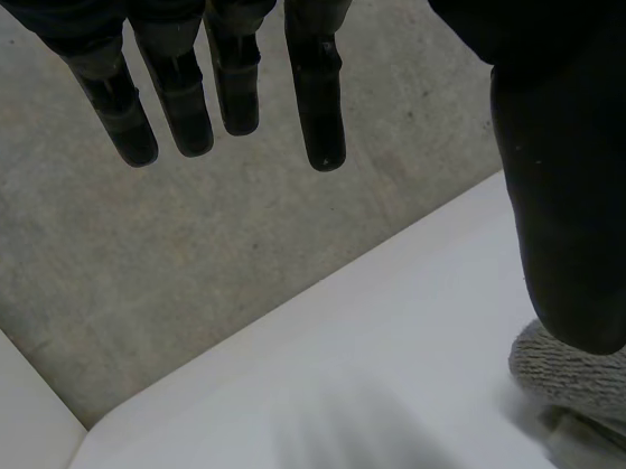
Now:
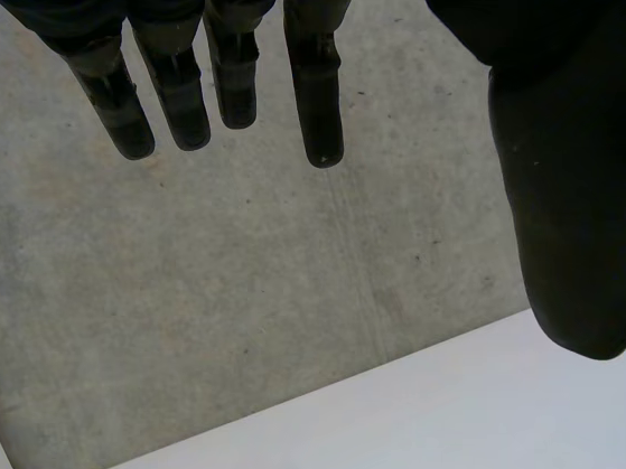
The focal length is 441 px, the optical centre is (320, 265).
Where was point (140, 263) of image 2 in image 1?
[127, 176]
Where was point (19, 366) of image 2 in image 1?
[38, 303]
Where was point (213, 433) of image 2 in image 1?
[242, 332]
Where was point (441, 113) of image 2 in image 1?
out of view
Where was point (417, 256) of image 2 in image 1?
[409, 113]
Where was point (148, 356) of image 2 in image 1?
[159, 269]
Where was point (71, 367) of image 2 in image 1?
[87, 295]
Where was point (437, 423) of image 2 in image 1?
[458, 257]
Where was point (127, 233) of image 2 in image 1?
[105, 147]
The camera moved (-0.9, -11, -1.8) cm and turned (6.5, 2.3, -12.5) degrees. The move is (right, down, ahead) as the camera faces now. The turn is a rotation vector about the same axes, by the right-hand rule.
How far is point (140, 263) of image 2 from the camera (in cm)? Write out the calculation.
Same point in image 1: (127, 176)
Lens distortion: small
Without the rotation = (127, 176) rotated by (-6.5, -2.3, 12.5) degrees = (129, 185)
Disparity in y = 185 − 263 = -78 px
Pixels from centre = 185 − 265 = -80 px
Depth = (focal length × move down − pixels from centre × move ahead) / disparity = (441 × (-11) − (-80) × (-1.8)) / (-78) = (-4851 − 144) / (-78) = -4995 / (-78) = 64.0 cm
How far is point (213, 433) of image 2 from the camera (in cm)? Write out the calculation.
Same point in image 1: (242, 332)
Lens distortion: small
Without the rotation = (242, 332) rotated by (-6.5, -2.3, 12.5) degrees = (203, 363)
Disparity in y = 363 − 433 = -70 px
Pixels from centre = 363 − 265 = 98 px
Depth = (focal length × move down − pixels from centre × move ahead) / disparity = (441 × (-11) − 98 × (-1.8)) / (-70) = (-4851 − (-176.4)) / (-70) = -4674.6 / (-70) = 66.8 cm
